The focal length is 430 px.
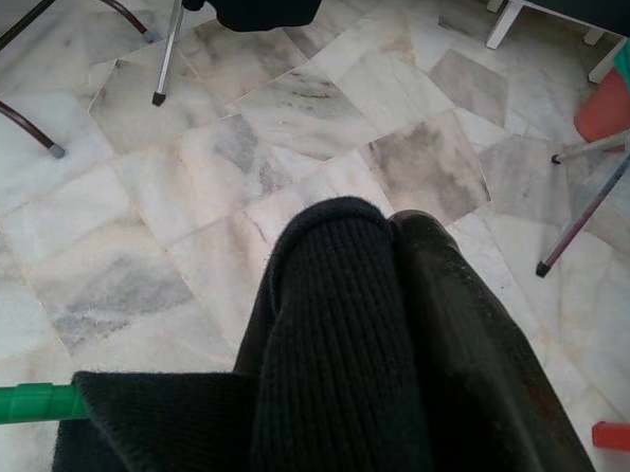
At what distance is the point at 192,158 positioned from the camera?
1.073 meters

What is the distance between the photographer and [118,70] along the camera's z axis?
1169mm

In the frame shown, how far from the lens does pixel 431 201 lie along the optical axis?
45.20 inches

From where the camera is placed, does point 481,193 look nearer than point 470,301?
No

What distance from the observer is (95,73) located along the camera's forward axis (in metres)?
1.148

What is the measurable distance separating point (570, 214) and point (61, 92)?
1418mm

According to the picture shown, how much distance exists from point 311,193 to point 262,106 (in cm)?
31.3

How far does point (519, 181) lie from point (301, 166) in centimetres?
64.0

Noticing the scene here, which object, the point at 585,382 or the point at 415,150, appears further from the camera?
the point at 415,150

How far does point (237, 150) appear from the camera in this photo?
1110 millimetres

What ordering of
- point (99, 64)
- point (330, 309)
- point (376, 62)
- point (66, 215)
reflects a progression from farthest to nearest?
point (376, 62) → point (99, 64) → point (66, 215) → point (330, 309)

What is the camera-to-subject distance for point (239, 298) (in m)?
0.924

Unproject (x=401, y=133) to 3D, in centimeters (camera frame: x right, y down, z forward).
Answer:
(25.3, -29.7, 125.3)

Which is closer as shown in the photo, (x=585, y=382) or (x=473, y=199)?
(x=585, y=382)

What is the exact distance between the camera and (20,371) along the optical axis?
2.592 feet

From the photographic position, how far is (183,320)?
88.4 cm

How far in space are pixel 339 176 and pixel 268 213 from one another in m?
0.225

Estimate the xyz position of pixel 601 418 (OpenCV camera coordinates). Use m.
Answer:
(0.628, 0.400, 0.953)

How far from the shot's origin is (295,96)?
1246 millimetres

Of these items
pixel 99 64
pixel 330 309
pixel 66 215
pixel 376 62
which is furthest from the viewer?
pixel 376 62

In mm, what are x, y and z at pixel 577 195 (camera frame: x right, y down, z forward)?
(772, -120, 1269)

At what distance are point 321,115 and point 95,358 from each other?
0.833 meters

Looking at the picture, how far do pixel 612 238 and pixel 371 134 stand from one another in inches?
28.98
